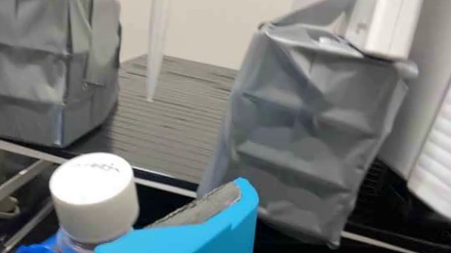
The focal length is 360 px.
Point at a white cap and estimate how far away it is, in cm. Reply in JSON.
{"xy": [92, 188], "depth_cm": 17.1}
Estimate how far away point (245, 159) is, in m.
0.22
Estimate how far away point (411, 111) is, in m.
0.23
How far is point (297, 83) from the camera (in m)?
0.20
